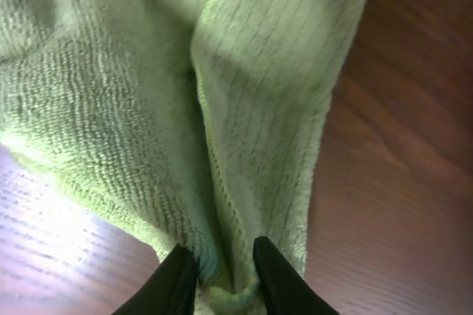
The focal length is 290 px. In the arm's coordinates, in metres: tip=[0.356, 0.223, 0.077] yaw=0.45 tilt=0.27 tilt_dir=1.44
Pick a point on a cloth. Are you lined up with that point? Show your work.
Cloth: at (204, 59)
Spot straight below the gripper: (200, 183)
Error right in the picture ≈ 0.000 m
Error up in the picture ≈ 0.071 m
Picture right, in the arm's axes = (cos(yaw), sin(yaw)) = (cos(0.45), sin(0.45)) = (0.900, 0.435)
Picture up, in the arm's axes = (-sin(yaw), cos(yaw)) = (-0.435, 0.900)
Move = error right × picture right + error up × picture up = 0.000 × (0.900, 0.435) + 0.071 × (-0.435, 0.900) = (-0.031, 0.064) m
New position = tip + move = (0.356, 0.223) + (-0.031, 0.064) = (0.325, 0.287) m
Length of the move = √((-0.031)² + 0.064²) = 0.071 m
Lined up (within 0.02 m)? 0.071 ≥ 0.02, so no
